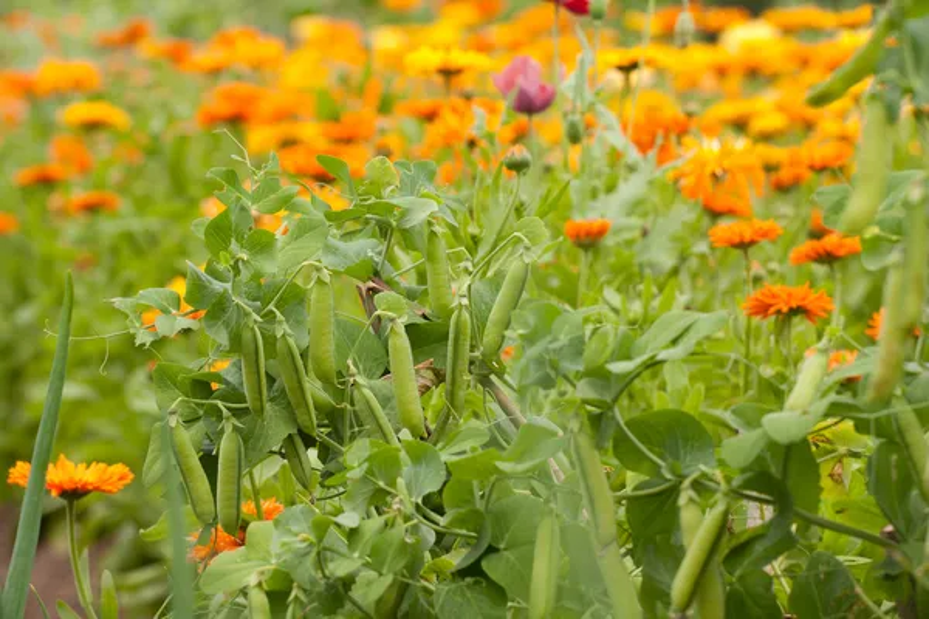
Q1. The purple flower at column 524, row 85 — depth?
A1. 147.1 centimeters

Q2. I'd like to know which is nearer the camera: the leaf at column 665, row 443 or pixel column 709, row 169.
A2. The leaf at column 665, row 443

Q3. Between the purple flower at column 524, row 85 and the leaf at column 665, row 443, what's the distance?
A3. 59.1 centimeters

